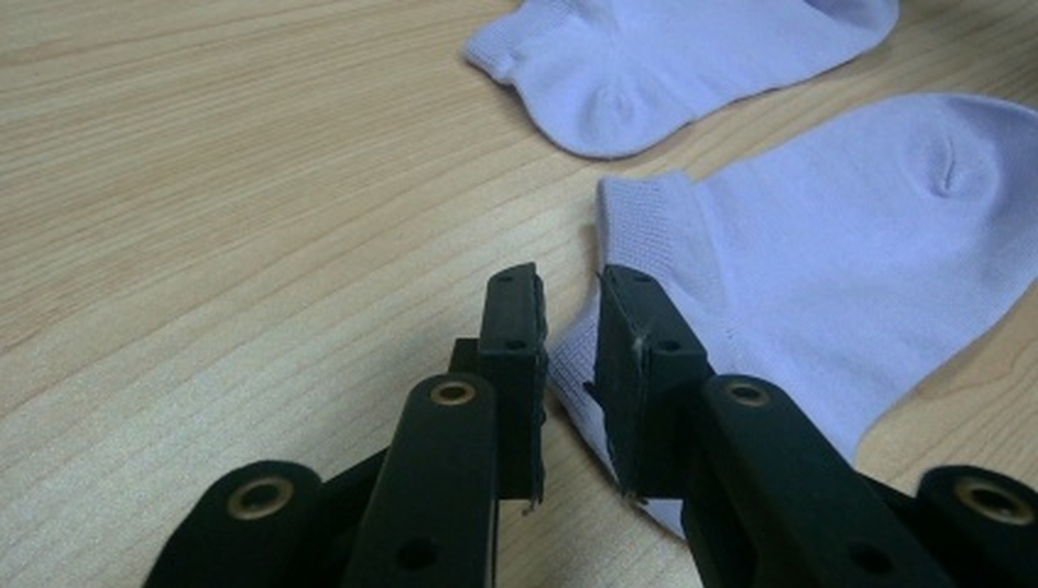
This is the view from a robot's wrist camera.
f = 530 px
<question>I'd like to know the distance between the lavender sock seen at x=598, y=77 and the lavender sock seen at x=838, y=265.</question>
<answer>roughly 95 mm</answer>
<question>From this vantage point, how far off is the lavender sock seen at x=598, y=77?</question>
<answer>roughly 177 mm</answer>
